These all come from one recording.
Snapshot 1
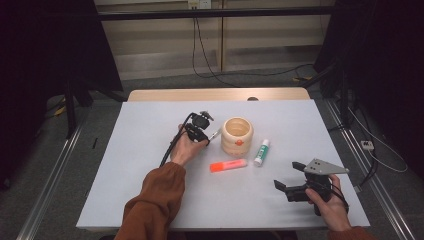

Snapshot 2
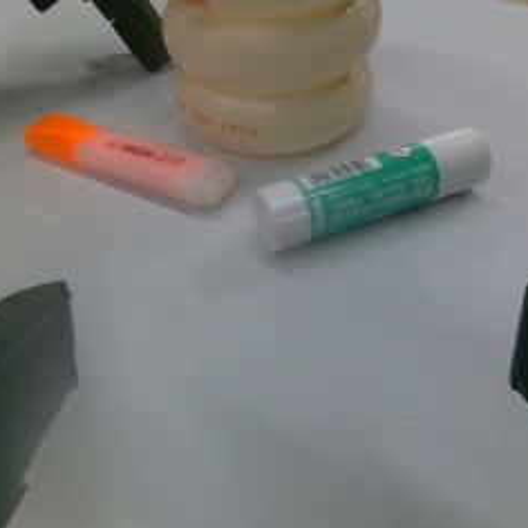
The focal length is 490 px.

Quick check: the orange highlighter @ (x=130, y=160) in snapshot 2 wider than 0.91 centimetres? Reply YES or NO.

YES

